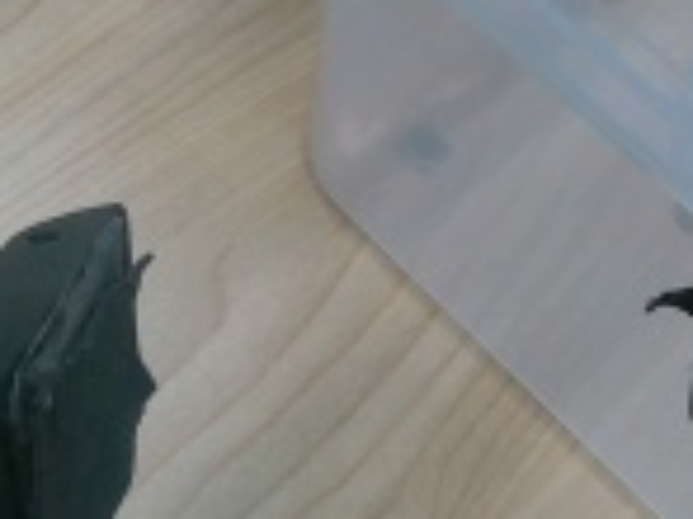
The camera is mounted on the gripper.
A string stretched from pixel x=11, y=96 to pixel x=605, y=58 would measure 0.155 metres.
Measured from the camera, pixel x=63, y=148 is 0.240 metres away.
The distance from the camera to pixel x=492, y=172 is 0.195 metres.
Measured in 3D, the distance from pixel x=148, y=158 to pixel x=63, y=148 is 0.020 metres.
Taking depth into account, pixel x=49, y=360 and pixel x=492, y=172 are 0.129 metres apart.
